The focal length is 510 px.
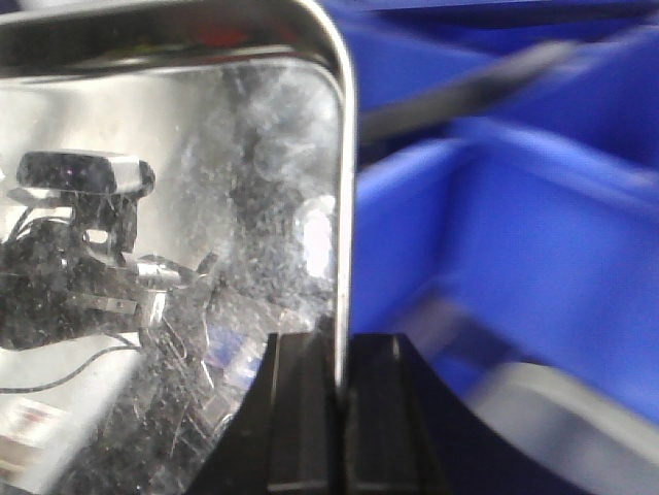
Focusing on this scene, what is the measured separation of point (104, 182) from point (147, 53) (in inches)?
1.76

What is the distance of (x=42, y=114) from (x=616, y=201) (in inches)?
11.54

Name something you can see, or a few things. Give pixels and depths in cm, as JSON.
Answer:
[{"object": "silver tray", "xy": [176, 206], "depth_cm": 16.6}]

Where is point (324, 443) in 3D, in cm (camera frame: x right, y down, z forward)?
(-0.1, 3.3, 7.8)

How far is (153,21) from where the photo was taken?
164 millimetres

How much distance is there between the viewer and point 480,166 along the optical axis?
1.217 ft

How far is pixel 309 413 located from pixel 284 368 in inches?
0.63

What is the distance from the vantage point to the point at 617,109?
23.32 inches

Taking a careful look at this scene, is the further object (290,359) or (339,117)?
(339,117)

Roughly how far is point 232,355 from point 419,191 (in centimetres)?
24.3

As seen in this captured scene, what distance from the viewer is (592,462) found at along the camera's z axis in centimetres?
35.2

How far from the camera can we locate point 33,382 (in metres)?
0.18

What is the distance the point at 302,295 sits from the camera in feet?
0.48

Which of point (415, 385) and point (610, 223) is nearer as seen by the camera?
point (415, 385)

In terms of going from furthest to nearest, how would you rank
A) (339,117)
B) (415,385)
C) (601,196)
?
(601,196)
(339,117)
(415,385)

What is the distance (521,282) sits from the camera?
39.2 centimetres

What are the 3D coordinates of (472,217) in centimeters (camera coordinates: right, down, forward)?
(11.3, -1.0, 40.3)

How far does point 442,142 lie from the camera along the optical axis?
0.37 meters
